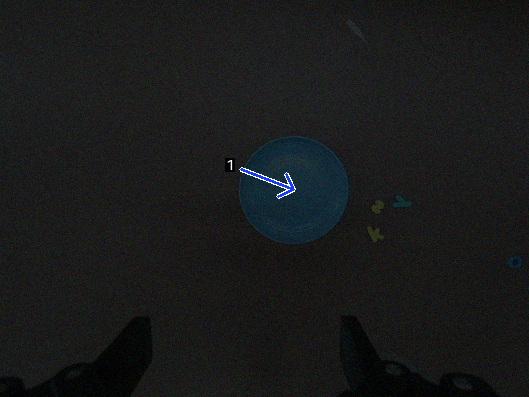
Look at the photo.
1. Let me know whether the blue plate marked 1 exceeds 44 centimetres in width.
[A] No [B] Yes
A
